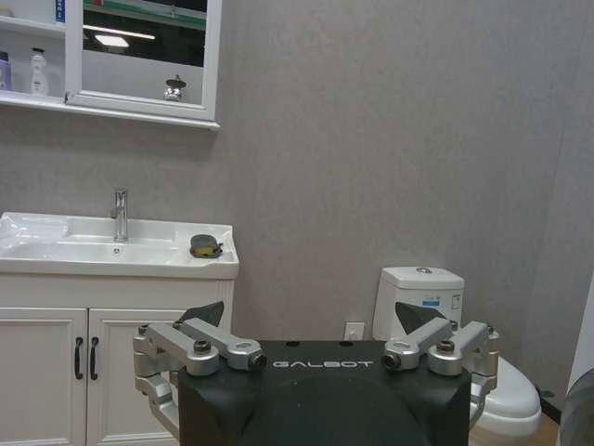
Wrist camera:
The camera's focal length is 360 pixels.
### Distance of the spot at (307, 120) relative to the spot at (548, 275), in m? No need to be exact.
1.43

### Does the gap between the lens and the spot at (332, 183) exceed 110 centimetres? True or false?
true

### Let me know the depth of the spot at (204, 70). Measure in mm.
1253

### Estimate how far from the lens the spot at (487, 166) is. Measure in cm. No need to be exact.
168

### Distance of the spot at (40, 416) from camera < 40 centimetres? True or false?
false

